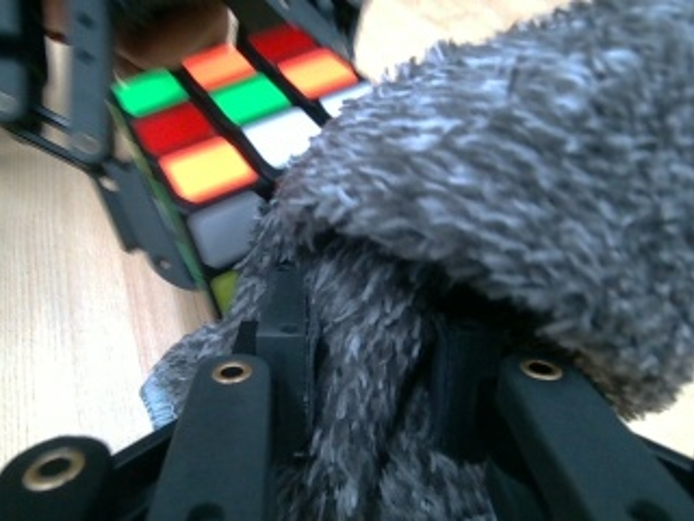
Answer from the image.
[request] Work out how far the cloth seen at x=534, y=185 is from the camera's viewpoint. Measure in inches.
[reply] 2.6 in.
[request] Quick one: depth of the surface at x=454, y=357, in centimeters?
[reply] 7.3 cm.
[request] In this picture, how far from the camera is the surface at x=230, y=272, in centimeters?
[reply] 8.8 cm.
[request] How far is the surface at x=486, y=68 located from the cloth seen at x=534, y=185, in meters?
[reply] 0.020 m.
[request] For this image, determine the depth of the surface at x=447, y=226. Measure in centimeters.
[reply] 6.6 cm.
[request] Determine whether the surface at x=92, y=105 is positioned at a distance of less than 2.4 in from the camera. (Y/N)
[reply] N.
